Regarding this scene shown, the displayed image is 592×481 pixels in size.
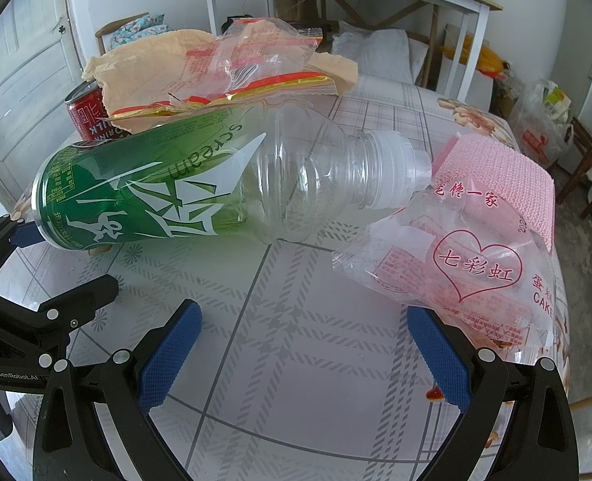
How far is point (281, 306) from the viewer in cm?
12.5

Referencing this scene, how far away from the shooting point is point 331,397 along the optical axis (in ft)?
0.323

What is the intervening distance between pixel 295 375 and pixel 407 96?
0.326 meters

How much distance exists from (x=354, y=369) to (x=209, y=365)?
0.227 ft

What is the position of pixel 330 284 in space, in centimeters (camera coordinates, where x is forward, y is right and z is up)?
(13.1, 1.8, -2.3)

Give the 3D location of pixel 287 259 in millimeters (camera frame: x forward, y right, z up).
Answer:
(141, -5, -10)

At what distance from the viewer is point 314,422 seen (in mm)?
92

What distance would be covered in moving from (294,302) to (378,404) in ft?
0.218

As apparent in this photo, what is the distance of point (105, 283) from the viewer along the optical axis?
12.2 cm

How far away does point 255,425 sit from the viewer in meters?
0.091

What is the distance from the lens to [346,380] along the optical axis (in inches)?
4.04

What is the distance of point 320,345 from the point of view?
4.45 inches

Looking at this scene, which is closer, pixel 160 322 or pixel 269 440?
pixel 269 440

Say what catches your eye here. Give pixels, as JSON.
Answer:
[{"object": "empty plastic bottle", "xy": [201, 183]}, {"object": "red milk-drink can", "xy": [89, 115]}, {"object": "pink cake bag", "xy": [463, 259]}, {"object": "clear red-printed wrapper", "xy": [254, 55]}]

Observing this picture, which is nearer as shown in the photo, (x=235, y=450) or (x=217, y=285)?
(x=235, y=450)

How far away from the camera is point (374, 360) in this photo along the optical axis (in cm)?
10.7

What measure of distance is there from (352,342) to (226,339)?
61 mm

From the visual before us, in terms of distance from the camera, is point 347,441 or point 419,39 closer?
point 347,441
